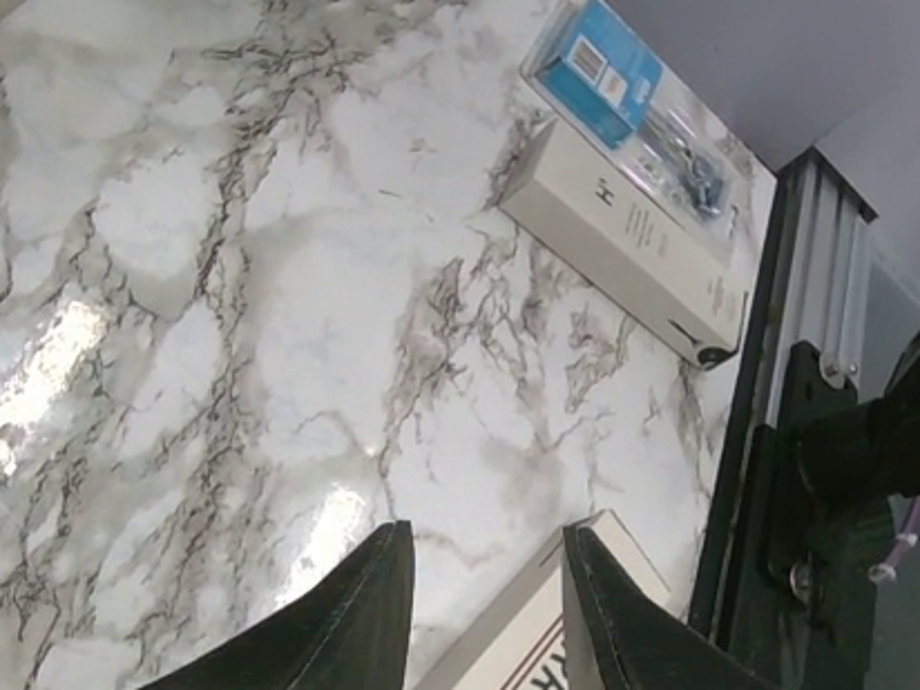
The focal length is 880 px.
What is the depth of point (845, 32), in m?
0.667
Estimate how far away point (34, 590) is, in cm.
29.4
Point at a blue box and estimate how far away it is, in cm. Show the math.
Pixel: (599, 68)
Opposite edges: (559, 30), (644, 115)
Size in the image = √((644 − 559)² + (115 − 30)²) = 120 px
Physical size ≈ 7.7 cm
Depth = focal length × physical size / size in the image = 880 × 7.7 / 120 = 56.5 cm
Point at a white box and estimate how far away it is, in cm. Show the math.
Pixel: (570, 199)
Opposite edges: (524, 156), (735, 346)
Size in the image = √((735 − 524)² + (346 − 156)²) = 284 px
Physical size ≈ 17.0 cm
Depth = focal length × physical size / size in the image = 880 × 17.0 / 284 = 52.7 cm
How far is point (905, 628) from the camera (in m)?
0.613
